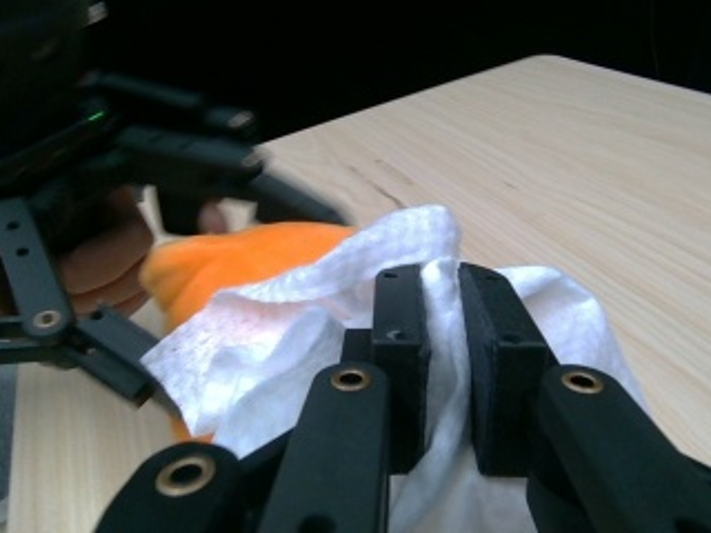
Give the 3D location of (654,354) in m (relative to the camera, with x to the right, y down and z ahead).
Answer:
(0.146, 0.043, 0.225)

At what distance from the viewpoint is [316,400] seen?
6.6 centimetres

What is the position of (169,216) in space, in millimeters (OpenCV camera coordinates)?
(-70, -19, 187)

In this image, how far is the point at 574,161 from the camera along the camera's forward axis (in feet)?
1.25

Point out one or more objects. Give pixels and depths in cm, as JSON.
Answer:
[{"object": "white wipe", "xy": [285, 334], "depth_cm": 10.1}]

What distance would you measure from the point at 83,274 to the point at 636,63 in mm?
1581

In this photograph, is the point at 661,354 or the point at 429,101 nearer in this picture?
the point at 661,354

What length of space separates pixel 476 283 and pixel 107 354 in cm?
9.3

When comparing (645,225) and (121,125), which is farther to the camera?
(645,225)

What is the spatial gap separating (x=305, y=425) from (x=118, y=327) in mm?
82

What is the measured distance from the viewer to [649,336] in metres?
0.23

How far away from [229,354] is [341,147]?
1.268 ft

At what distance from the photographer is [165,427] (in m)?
0.24

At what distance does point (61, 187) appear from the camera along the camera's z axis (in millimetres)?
165

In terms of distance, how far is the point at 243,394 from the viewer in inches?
3.87

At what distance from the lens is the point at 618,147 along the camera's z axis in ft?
1.27

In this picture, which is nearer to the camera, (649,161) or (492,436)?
(492,436)

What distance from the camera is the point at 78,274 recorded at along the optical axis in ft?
0.60
